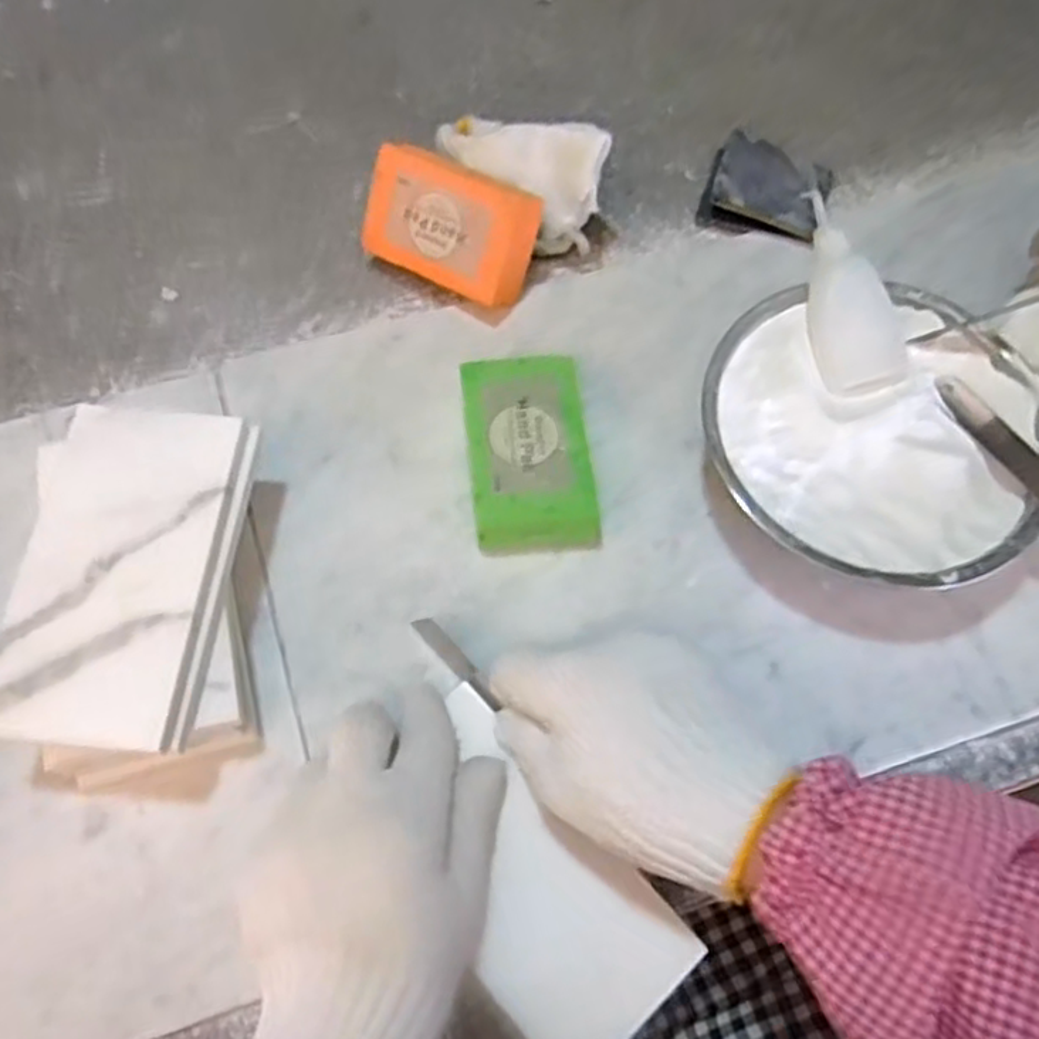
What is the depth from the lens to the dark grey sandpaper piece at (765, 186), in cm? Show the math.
Opposite edges: (714, 156), (826, 200)
Actual size across the line of sight ≈ 7.3 cm
Apparent size = √((826 − 714)² + (200 − 156)²) = 120 px
Focal length ≈ 910 px
Depth = focal length × actual size ÷ apparent size = 910 × 7.3 ÷ 120 = 55.4 cm
